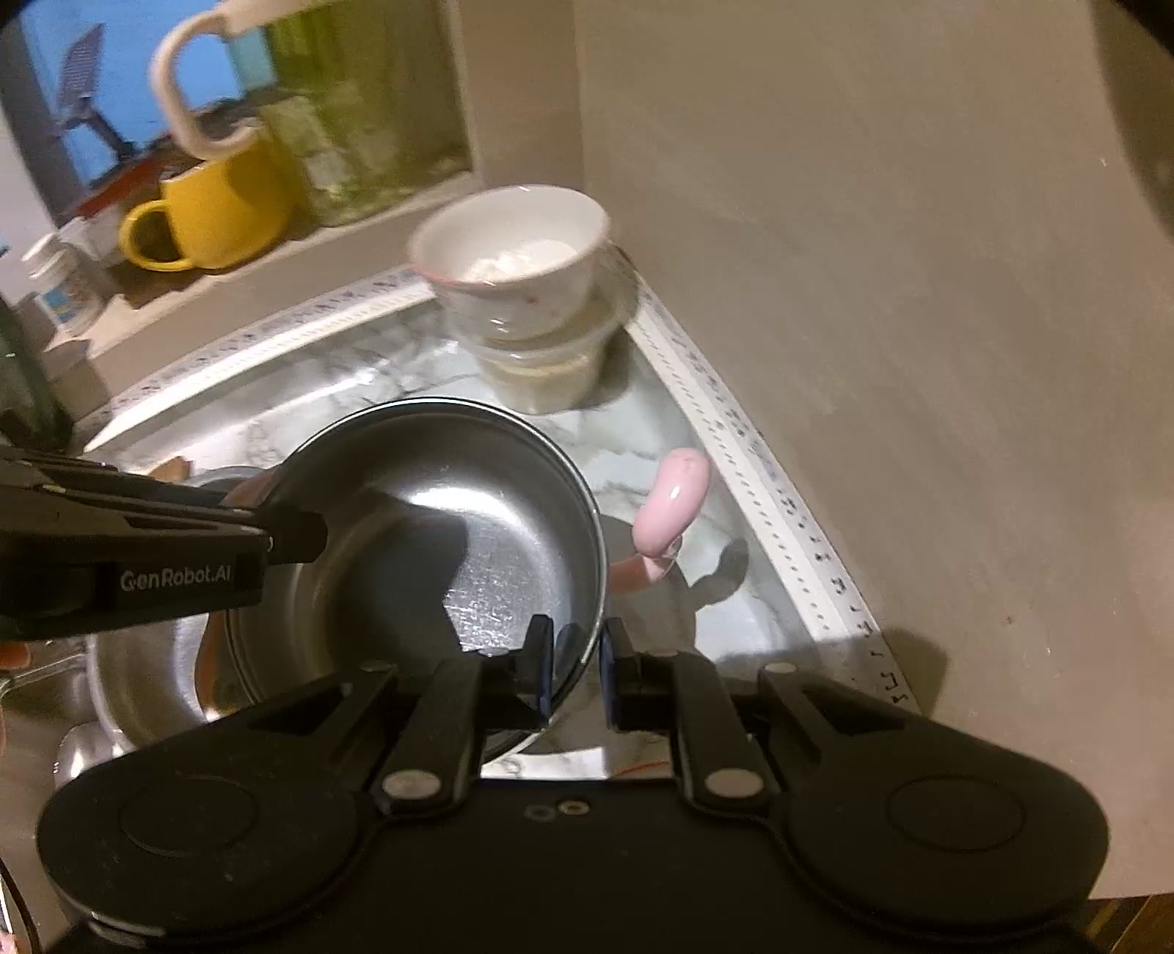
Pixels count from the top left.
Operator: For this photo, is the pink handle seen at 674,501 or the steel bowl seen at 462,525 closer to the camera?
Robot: pink handle
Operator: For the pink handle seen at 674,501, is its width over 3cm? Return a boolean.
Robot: False
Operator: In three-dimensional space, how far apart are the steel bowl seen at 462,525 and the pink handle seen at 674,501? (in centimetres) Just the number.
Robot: 7.6
